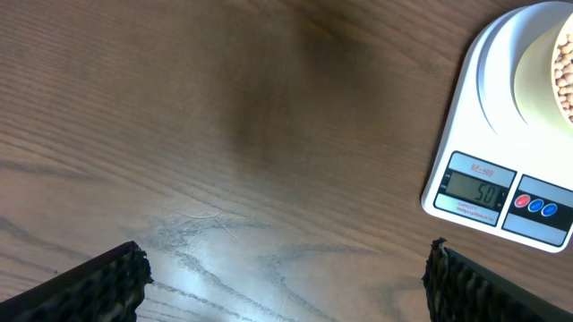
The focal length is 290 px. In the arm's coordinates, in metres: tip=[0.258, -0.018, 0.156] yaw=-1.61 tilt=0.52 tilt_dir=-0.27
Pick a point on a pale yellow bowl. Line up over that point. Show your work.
Pale yellow bowl: pixel (542, 112)
Spot straight below the gripper: (263, 207)
Offset right in the picture ≈ 0.218 m
Offset up in the picture ≈ 0.082 m
Picture right, in the arm's axes = (cos(yaw), sin(yaw)) = (cos(-1.61), sin(-1.61)) = (-0.039, -0.999)
Picture up, in the arm's axes = (-sin(yaw), cos(yaw)) = (0.999, -0.039)
Move = offset right × picture right + offset up × picture up = 0.218 × (-0.039, -0.999) + 0.082 × (0.999, -0.039) = (0.073, -0.221) m
Goal = tip + move = (0.258, -0.018) + (0.073, -0.221) = (0.331, -0.239) m
Length of the move = √(0.073² + (-0.221)²) = 0.233 m
Already lined up (within 0.02 m)? 0.233 ≥ 0.02, so no
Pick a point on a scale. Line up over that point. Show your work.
Scale: pixel (500, 186)
Spot straight below the gripper: (263, 207)
Offset right in the picture ≈ 0.216 m
Offset up in the picture ≈ 0.021 m
Picture right, in the arm's axes = (cos(yaw), sin(yaw)) = (cos(-1.61), sin(-1.61)) = (-0.039, -0.999)
Picture up, in the arm's axes = (-sin(yaw), cos(yaw)) = (0.999, -0.039)
Move = offset right × picture right + offset up × picture up = 0.216 × (-0.039, -0.999) + 0.021 × (0.999, -0.039) = (0.013, -0.217) m
Goal = tip + move = (0.258, -0.018) + (0.013, -0.217) = (0.271, -0.235) m
Length of the move = √(0.013² + (-0.217)²) = 0.217 m
Already lined up (within 0.02 m)? 0.217 ≥ 0.02, so no
